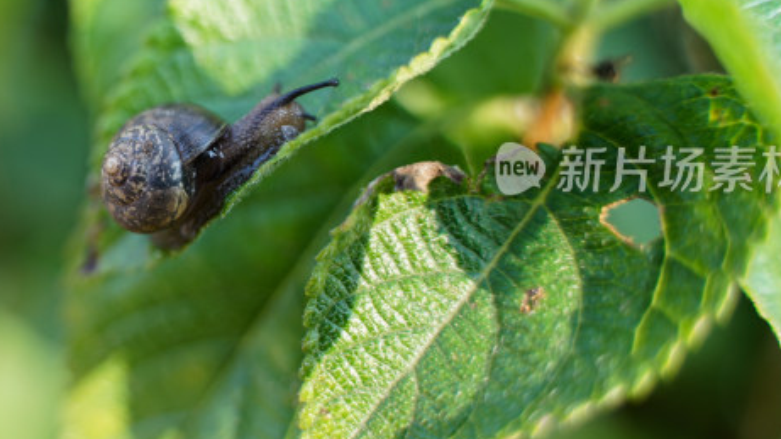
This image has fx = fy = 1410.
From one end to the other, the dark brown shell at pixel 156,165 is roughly 1.3 cm.
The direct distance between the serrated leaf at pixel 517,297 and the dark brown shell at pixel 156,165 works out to 3.4 cm.
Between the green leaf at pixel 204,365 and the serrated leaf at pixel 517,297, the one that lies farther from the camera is the green leaf.
